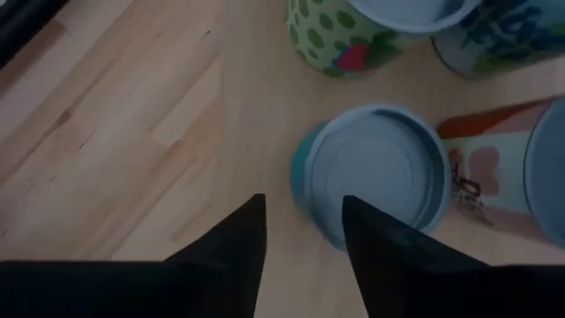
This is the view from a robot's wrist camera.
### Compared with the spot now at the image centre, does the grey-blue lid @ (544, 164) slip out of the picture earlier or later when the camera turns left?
earlier

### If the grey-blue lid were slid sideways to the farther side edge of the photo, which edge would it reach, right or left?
left

